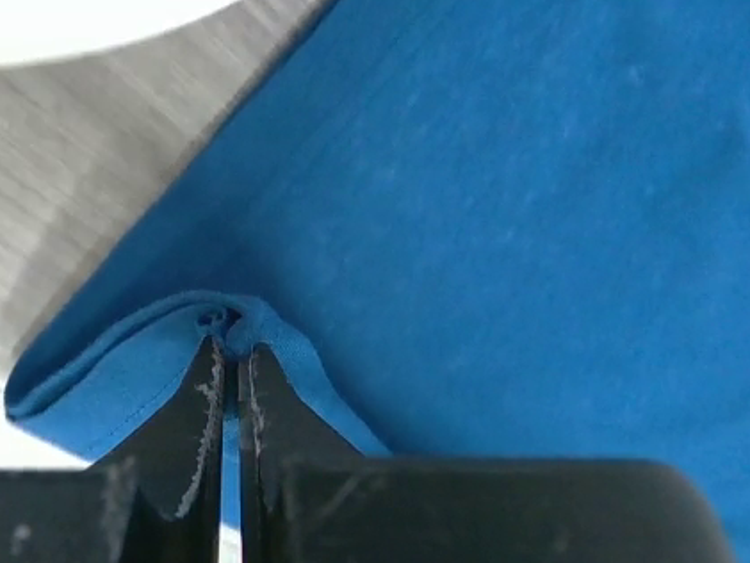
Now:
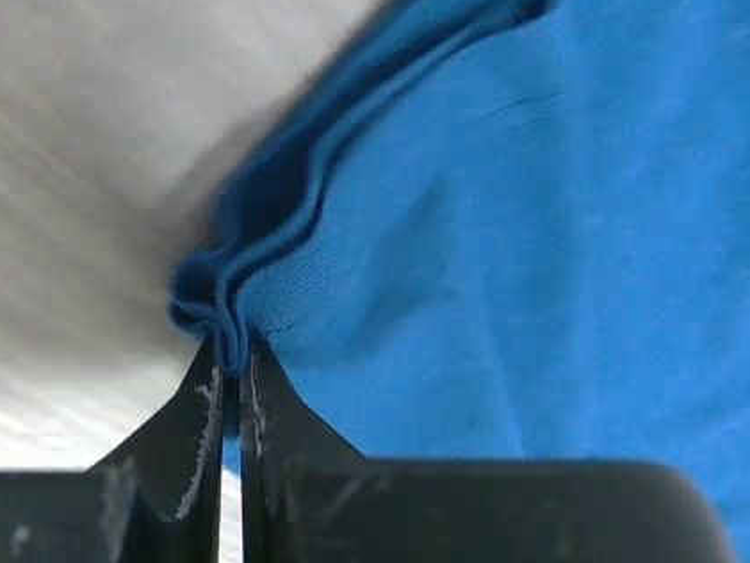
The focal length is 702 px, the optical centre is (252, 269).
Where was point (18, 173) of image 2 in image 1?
[1, 203]
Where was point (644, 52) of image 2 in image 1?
[538, 91]
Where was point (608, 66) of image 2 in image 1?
[503, 105]
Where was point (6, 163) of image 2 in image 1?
out of view
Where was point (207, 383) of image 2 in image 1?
on the gripper
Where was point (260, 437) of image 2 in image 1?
on the gripper
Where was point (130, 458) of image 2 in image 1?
on the gripper
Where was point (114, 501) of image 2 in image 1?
on the gripper
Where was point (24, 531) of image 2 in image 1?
on the gripper
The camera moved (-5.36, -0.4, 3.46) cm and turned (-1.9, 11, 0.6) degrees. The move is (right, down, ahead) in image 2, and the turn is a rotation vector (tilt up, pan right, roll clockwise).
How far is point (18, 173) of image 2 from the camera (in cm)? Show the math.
Same point in image 1: (1, 203)
Lens distortion: small
Corrected for the turn = (1, 203) rotated by (1.9, -11, -0.6) degrees = (-167, 176)
Disparity in x = -167 - 18 = -185 px
Pixels from centre = -167 - 252 = -419 px
Depth = (focal length · move right - pixels from centre · move ahead) / disparity = (702 · (-5.36) - (-419) · 3.46) / (-185) = (-3762.72 - (-1449.74)) / (-185) = -2312.98 / (-185) = 12.5 cm
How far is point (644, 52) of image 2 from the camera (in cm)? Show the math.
Same point in image 1: (538, 91)
Lens distortion: small
Corrected for the turn = (538, 91) rotated by (1.9, -11, -0.6) degrees = (390, 75)
Disparity in x = 390 - 644 = -254 px
Pixels from centre = 390 - 252 = 138 px
Depth = (focal length · move right - pixels from centre · move ahead) / disparity = (702 · (-5.36) - 138 · 3.46) / (-254) = (-3762.72 - 477.48) / (-254) = -4240.2 / (-254) = 16.7 cm
